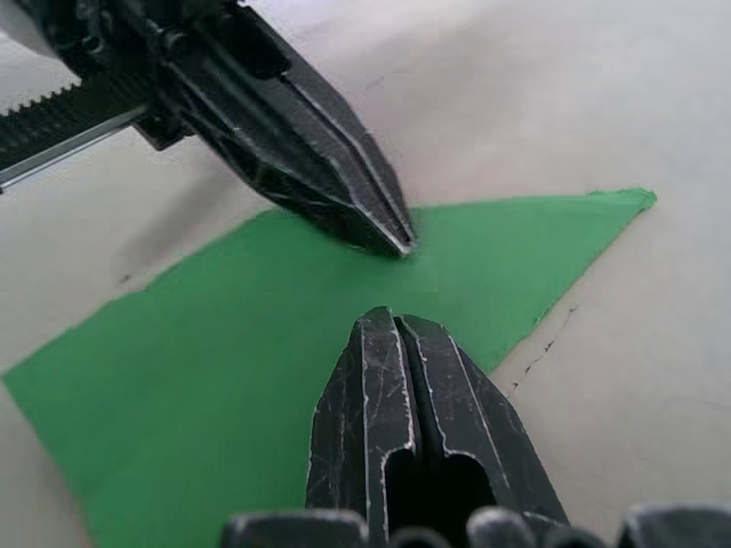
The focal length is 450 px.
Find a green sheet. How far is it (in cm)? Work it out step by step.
Position in the image: (229, 331)
Edge pixels: (68, 485), (559, 195)
Span in the image = √((559 - 68)² + (485 - 195)²) = 570 px
Physical span ≈ 13.5 cm
Depth = focal length × physical span / span in the image = 450 × 13.5 / 570 = 10.7 cm
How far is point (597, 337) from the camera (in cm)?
9.7
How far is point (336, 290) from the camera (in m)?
0.11
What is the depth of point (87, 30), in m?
0.11
